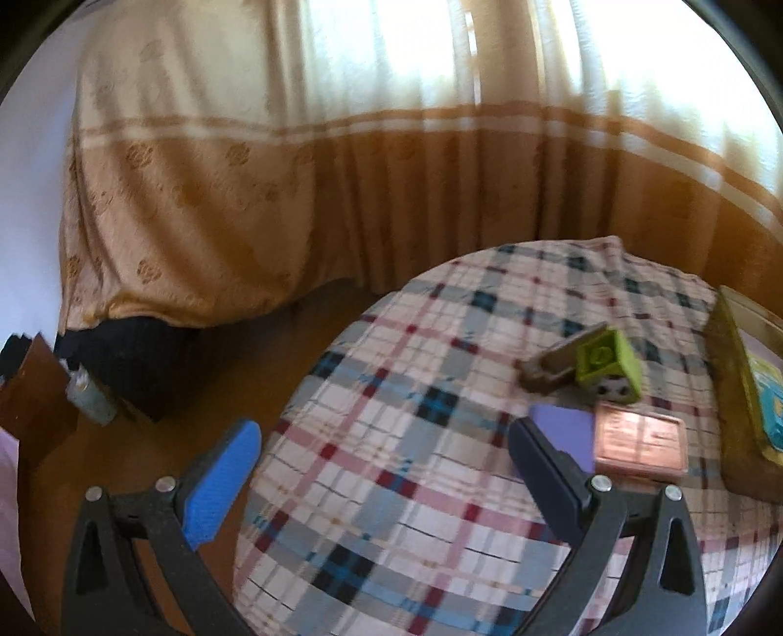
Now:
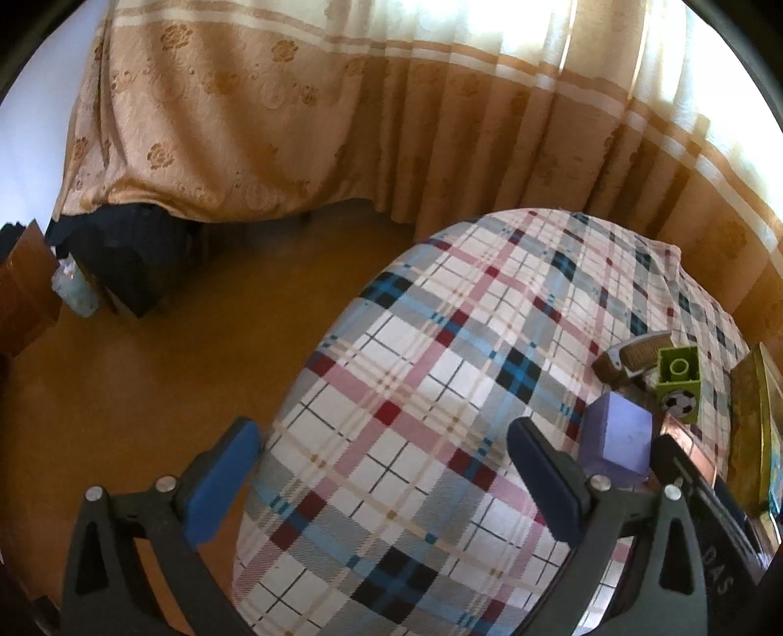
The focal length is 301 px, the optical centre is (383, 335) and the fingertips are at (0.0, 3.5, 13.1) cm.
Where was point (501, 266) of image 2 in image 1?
[420, 322]
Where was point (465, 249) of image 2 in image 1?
[389, 316]
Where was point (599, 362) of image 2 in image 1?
[521, 376]
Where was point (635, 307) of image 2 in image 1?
[569, 312]
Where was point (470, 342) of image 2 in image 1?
[390, 390]
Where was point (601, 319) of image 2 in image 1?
[526, 337]
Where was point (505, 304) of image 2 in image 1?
[422, 353]
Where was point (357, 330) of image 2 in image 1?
[305, 398]
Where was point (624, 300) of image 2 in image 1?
[554, 311]
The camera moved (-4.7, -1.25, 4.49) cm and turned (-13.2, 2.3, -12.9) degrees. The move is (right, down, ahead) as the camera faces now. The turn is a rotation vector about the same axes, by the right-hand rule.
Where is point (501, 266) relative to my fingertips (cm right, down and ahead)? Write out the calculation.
Same point in image 1: (420, 322)
Lens distortion: too large to triangulate
Depth ≈ 17.4 cm
Right of the camera ≈ 7.4 cm
Down from the camera ≈ -4.3 cm
From the fingertips = (right, down, depth) - fingertips = (7.4, -4.3, 17.4) - (0.0, 3.5, 13.1) = (7.4, -7.8, 4.3) cm
If I closed now, would that point be between the fingertips? no
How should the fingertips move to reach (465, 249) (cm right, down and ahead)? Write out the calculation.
Same point in image 1: (389, 316)
Lens distortion: small
With the camera's turn undone = (389, 316) rotated by (13.2, -2.3, 12.9) degrees = (389, 245)
Disparity in x = 389 - 465 = -76 px
Pixels from centre = 389 - 383 = 6 px
Depth = (focal length * move right - pixels from centre * move ahead) / disparity = (301 * (-4.7) - 6 * 4.49) / (-76) = (-1414.7 - 26.94) / (-76) = -1441.64 / (-76) = 19.0 cm
Right of the camera ≈ 5.5 cm
Down from the camera ≈ -5.7 cm
From the fingertips = (right, down, depth) - fingertips = (5.5, -5.7, 19.0) - (0.0, 3.5, 13.1) = (5.5, -9.2, 5.9) cm
If I closed now, would that point be between the fingertips? no
